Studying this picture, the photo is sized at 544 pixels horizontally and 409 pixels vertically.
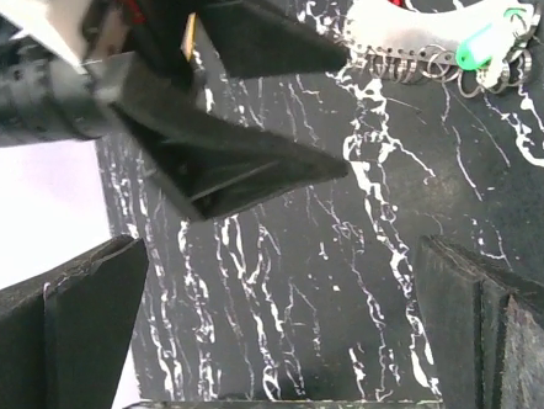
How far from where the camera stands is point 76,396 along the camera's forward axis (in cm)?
9.1

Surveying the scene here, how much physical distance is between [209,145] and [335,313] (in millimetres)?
270

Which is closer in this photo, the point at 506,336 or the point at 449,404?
the point at 506,336

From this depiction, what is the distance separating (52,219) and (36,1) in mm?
723

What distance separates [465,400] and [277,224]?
39.1 centimetres

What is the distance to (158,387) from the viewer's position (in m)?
0.749

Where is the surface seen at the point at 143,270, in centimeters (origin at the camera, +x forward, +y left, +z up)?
(12.5, 3.3, -1.7)

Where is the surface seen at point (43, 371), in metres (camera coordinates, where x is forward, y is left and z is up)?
(0.075, 0.034, -0.025)

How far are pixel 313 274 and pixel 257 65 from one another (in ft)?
0.740

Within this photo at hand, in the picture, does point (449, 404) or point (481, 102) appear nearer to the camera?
point (449, 404)

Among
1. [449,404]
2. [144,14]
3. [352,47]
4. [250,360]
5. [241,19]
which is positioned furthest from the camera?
[250,360]

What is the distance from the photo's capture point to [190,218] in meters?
0.248

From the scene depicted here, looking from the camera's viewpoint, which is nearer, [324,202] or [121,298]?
[121,298]

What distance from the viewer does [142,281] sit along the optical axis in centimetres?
12.4

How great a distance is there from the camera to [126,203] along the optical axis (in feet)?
2.587

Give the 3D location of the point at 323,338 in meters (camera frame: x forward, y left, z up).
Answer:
(0.447, -0.047, -0.122)

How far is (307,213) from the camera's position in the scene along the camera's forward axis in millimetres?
452

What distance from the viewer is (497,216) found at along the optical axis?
30.8 cm

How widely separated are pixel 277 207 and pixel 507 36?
0.862 feet

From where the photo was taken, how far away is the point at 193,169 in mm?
232

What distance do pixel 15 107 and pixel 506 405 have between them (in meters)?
0.241

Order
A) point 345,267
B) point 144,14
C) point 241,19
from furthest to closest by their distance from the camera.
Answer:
1. point 345,267
2. point 241,19
3. point 144,14

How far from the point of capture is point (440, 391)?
11.4 cm
